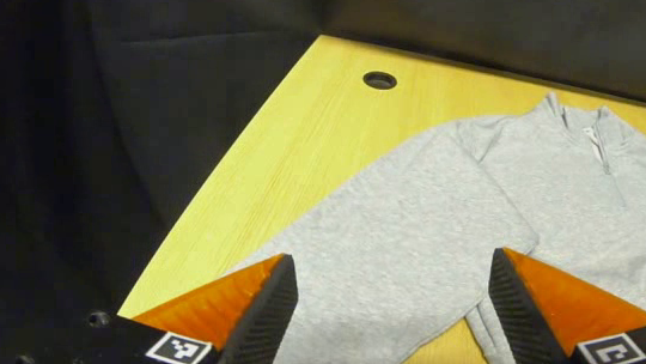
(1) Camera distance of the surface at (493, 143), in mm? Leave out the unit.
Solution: 473
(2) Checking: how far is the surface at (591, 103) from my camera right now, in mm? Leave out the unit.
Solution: 562
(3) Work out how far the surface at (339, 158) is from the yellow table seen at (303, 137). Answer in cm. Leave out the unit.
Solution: 6.2
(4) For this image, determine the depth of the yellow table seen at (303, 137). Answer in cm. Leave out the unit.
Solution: 48.2
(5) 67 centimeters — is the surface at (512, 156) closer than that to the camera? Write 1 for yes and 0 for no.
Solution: 1
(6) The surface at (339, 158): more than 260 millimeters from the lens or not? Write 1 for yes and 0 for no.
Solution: 1
